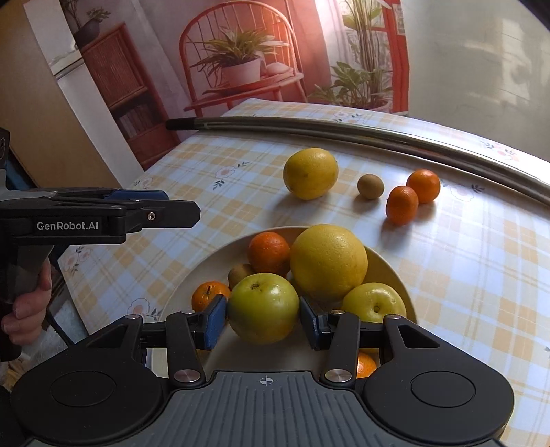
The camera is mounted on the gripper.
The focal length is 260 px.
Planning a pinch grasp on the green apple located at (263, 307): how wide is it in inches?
Roughly 1.4 inches.
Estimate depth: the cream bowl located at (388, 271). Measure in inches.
The cream bowl located at (388, 271) sits about 6.8 inches away.
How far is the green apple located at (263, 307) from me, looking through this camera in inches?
Depth: 4.8 inches.
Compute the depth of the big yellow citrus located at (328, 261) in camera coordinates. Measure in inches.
I'd say 6.5 inches.
